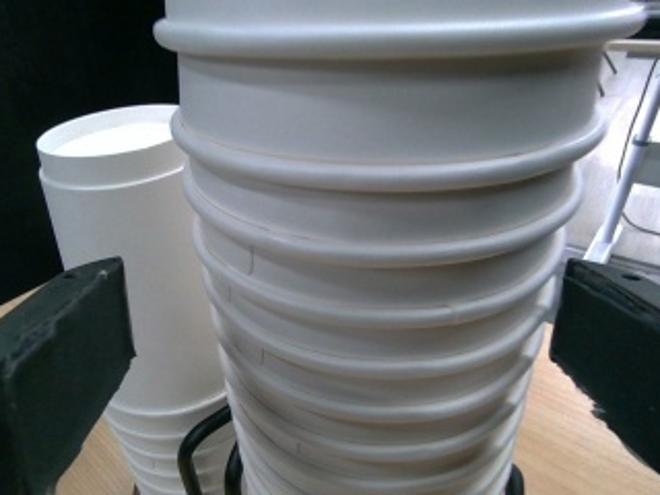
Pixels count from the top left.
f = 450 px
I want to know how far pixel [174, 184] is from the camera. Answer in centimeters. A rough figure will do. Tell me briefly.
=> I'd estimate 15 centimeters.
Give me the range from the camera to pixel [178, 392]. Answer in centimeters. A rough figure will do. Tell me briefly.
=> I'd say 18 centimeters.
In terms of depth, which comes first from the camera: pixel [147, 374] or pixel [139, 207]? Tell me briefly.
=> That's pixel [139, 207].
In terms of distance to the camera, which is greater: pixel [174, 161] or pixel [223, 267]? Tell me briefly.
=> Farther: pixel [174, 161]
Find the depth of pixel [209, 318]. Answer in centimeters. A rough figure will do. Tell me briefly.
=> It's about 18 centimeters away.
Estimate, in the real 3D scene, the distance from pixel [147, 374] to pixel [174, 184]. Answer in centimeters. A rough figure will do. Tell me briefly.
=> About 8 centimeters apart.
